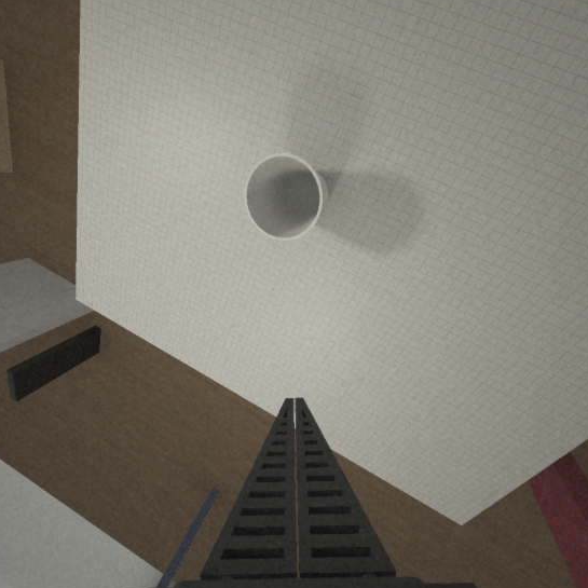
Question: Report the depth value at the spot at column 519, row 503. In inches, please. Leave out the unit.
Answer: 56.5

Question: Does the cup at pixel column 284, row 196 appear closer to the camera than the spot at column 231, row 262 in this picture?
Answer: Yes.

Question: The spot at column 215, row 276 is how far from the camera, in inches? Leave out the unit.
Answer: 19.1

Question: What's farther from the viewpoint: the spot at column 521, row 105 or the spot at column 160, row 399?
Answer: spot at column 160, row 399

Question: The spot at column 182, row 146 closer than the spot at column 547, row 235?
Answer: No.

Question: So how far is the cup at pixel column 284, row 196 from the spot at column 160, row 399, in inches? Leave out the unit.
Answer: 82.5

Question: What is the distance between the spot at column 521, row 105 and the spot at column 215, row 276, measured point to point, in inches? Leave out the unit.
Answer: 17.7

